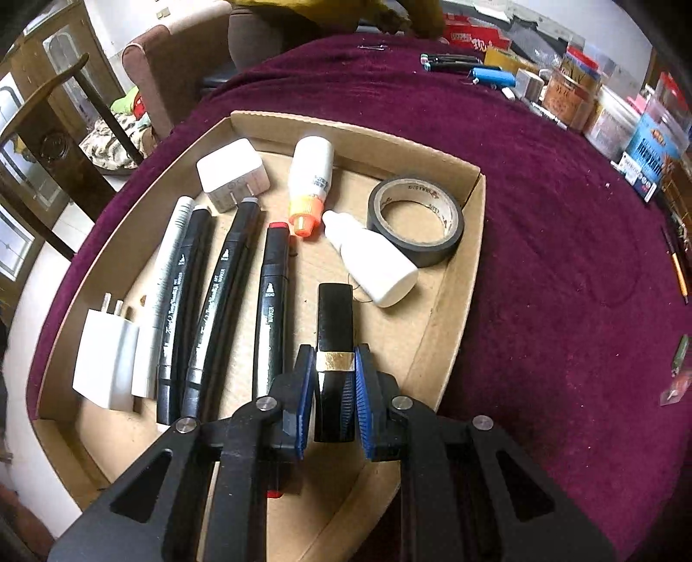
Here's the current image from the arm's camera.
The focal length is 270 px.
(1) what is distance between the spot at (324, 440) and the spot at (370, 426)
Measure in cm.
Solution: 4.4 cm
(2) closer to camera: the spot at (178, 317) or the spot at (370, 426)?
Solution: The spot at (370, 426)
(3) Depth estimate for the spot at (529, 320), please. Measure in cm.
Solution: 12.9 cm
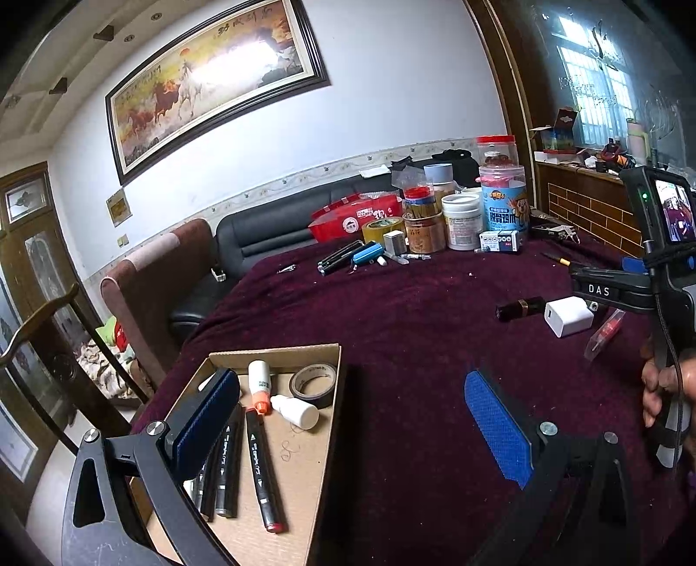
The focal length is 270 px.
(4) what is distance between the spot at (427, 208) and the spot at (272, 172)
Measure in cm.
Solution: 147.1 cm
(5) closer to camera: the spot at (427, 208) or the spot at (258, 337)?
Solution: The spot at (258, 337)
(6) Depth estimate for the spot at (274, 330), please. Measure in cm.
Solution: 42.8 cm
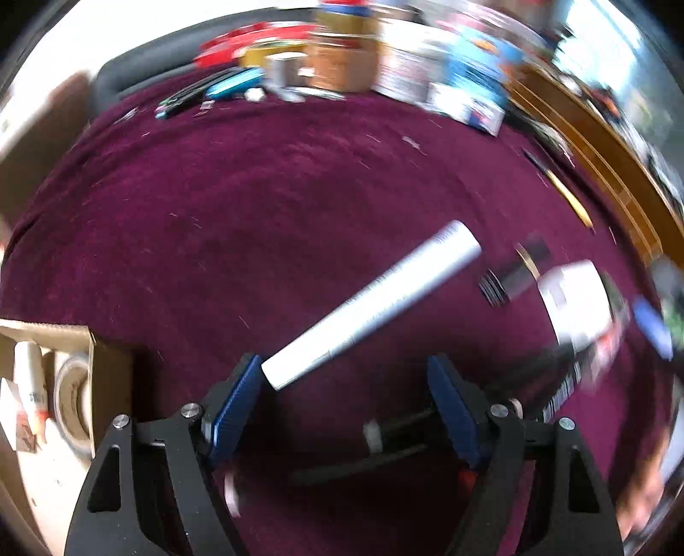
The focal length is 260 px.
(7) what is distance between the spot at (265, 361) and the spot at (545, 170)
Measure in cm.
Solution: 34.7 cm
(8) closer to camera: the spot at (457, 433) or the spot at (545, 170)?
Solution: The spot at (457, 433)
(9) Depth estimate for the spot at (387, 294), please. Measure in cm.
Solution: 13.4 cm
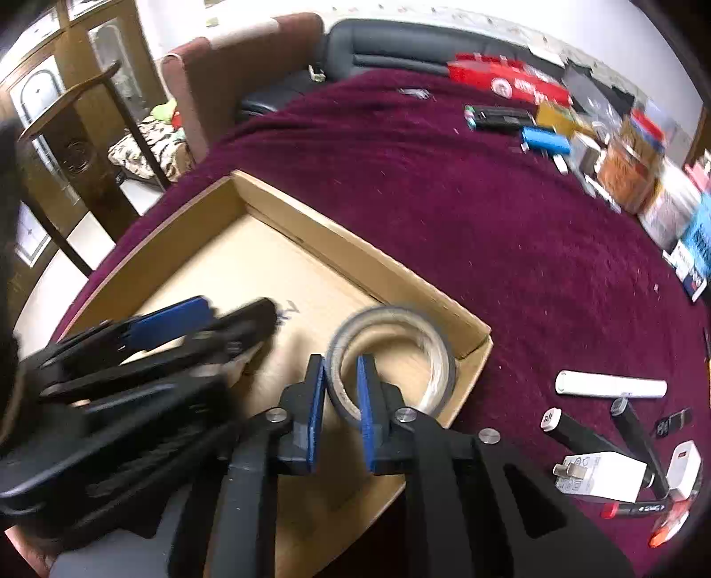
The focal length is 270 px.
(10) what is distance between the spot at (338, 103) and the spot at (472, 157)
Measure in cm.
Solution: 19.1 cm
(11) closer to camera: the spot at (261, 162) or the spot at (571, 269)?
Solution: The spot at (571, 269)
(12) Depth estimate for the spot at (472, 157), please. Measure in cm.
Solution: 23.4 cm
